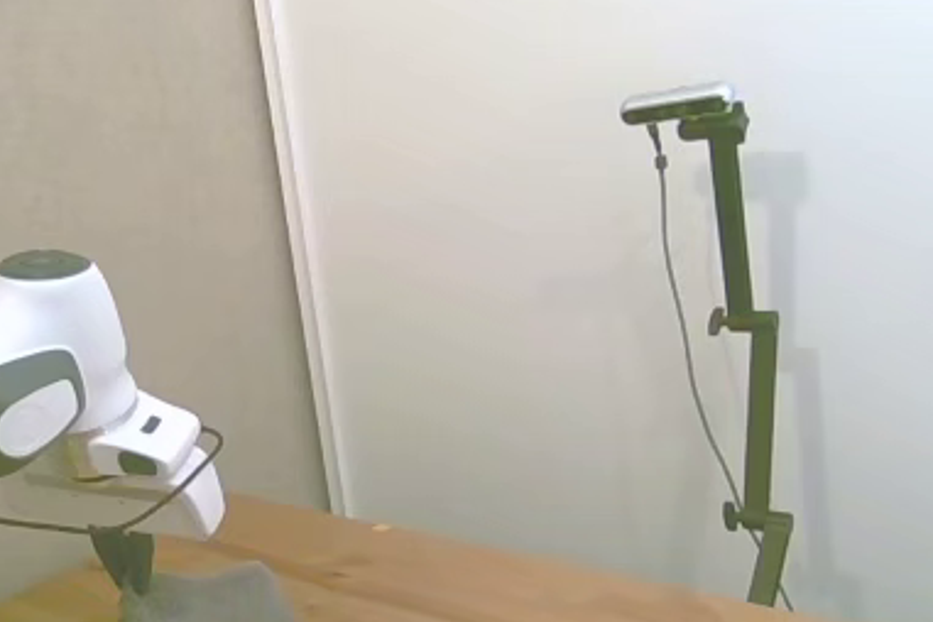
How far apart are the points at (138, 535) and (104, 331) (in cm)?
21.0
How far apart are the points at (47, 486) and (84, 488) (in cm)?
3.5
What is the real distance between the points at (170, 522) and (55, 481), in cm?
10.7
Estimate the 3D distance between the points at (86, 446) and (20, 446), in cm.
8.6
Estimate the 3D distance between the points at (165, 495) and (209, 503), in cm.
3.7
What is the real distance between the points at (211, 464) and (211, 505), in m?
0.035
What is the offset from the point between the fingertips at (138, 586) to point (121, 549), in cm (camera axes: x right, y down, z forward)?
-0.7, -4.1, -3.6
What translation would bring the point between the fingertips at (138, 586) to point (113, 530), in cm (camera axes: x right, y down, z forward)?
-0.9, -6.1, -5.2
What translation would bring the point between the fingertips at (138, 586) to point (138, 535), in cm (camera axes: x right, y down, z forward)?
1.5, -5.8, -6.0
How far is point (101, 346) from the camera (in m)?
0.723
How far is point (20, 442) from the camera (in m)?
0.669
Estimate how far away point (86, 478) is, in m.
0.789
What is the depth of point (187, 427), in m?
0.786
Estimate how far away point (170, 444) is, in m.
0.766
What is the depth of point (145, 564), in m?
0.880
